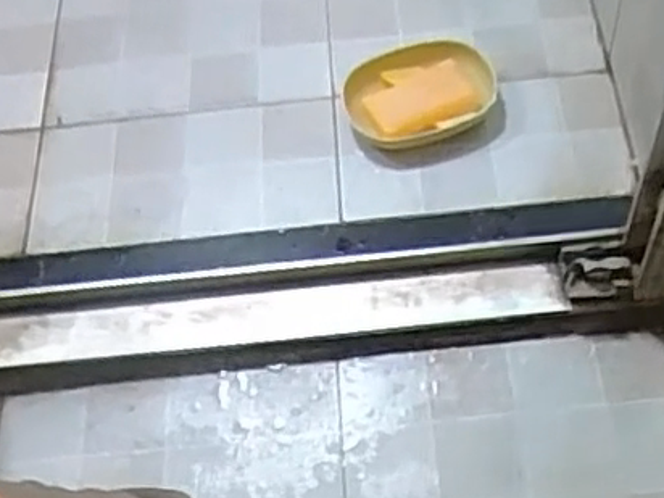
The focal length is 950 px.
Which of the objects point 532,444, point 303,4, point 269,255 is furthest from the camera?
point 303,4

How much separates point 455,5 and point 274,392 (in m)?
0.45

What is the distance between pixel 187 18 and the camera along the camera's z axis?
1.03m

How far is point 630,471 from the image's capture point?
2.502 feet

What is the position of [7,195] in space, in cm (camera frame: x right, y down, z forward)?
(-31.8, -5.3, 94.9)

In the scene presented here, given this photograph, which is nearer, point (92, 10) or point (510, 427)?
point (510, 427)

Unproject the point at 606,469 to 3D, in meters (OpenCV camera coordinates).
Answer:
(0.224, 0.180, 0.765)

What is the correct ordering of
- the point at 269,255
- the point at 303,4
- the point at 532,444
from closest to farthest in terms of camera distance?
1. the point at 532,444
2. the point at 269,255
3. the point at 303,4

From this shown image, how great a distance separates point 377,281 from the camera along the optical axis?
839mm

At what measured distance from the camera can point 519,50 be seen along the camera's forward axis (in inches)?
37.96

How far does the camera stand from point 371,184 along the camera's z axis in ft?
2.99

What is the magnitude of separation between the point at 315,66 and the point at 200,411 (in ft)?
1.22

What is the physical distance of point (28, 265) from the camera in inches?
35.56

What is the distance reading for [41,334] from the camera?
33.72 inches

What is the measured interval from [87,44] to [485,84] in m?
0.44

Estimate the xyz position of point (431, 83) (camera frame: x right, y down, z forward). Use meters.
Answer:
(0.097, -0.162, 0.916)

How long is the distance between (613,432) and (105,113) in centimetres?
59.8

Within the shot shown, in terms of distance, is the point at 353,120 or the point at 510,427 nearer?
the point at 510,427

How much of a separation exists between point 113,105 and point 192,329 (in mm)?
293

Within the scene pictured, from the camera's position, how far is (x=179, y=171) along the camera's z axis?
95.0 centimetres

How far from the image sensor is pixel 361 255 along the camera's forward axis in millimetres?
834

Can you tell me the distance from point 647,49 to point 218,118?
0.43m

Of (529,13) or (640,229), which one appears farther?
(529,13)
